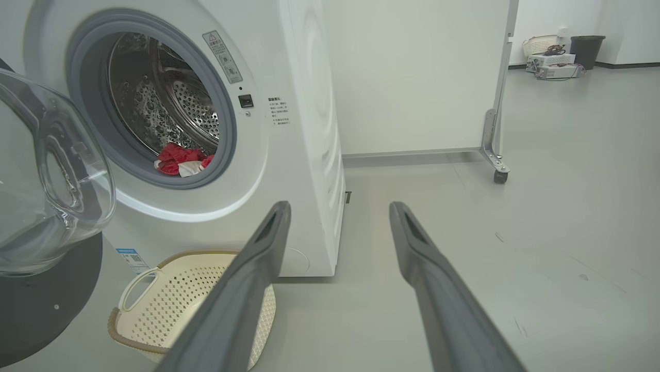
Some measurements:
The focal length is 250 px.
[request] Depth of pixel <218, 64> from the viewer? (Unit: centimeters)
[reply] 39.7 centimeters
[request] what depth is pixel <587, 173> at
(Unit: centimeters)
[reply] 87.6 centimeters
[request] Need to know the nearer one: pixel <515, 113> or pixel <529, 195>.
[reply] Pixel <529, 195>
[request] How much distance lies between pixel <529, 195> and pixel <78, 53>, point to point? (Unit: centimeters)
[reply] 118.7 centimeters
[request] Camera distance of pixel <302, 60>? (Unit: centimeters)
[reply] 43.0 centimeters
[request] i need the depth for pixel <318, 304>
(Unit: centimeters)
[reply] 59.7 centimeters
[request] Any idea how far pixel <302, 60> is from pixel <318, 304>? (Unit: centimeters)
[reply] 50.5 centimeters
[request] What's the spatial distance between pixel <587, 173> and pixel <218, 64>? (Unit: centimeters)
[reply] 120.9 centimeters
